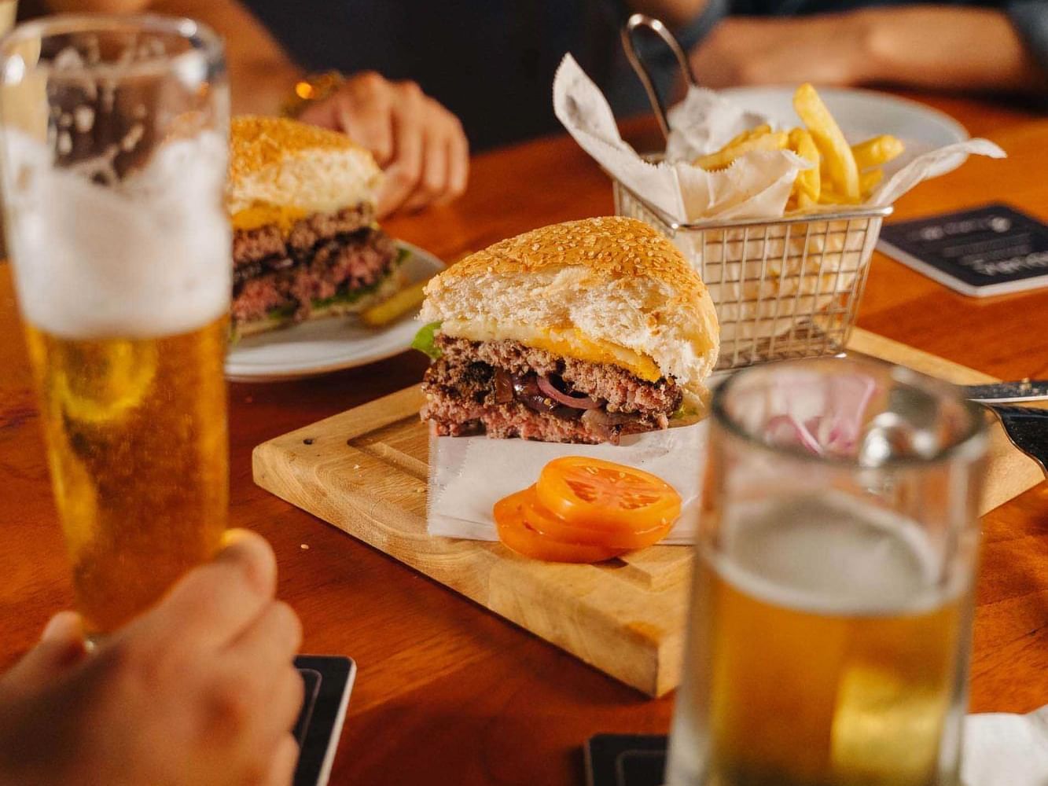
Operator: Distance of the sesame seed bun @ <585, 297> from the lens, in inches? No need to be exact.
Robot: The camera is separated from the sesame seed bun @ <585, 297> by 27 inches.
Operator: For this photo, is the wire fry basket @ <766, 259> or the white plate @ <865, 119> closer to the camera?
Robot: Between the wire fry basket @ <766, 259> and the white plate @ <865, 119>, the one more in the foreground is the wire fry basket.
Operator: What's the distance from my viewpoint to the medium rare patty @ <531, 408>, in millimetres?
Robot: From the lens, the medium rare patty @ <531, 408> is about 690 millimetres away.
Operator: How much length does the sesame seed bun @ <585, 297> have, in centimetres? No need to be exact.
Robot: End to end, the sesame seed bun @ <585, 297> spans about 11 centimetres.
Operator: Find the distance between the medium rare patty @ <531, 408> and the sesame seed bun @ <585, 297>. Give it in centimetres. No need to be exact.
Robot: The straight-line distance between the medium rare patty @ <531, 408> and the sesame seed bun @ <585, 297> is 5 centimetres.
